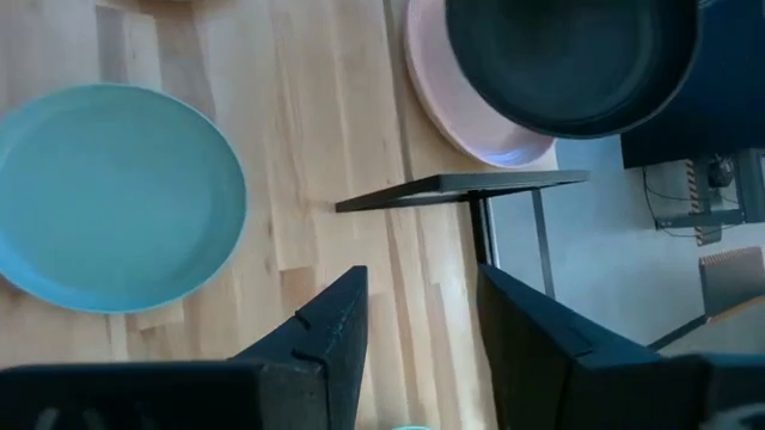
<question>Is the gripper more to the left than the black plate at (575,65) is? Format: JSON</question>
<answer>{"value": true}</answer>
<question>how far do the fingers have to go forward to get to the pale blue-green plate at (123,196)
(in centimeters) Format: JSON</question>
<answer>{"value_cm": 21.3}</answer>
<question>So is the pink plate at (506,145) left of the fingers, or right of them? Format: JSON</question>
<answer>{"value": "right"}</answer>
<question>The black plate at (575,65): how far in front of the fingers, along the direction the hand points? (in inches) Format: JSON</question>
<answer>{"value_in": 9.5}</answer>
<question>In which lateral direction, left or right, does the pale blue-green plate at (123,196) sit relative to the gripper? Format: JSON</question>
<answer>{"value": "left"}</answer>
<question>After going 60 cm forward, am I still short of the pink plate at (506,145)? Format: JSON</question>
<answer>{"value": false}</answer>
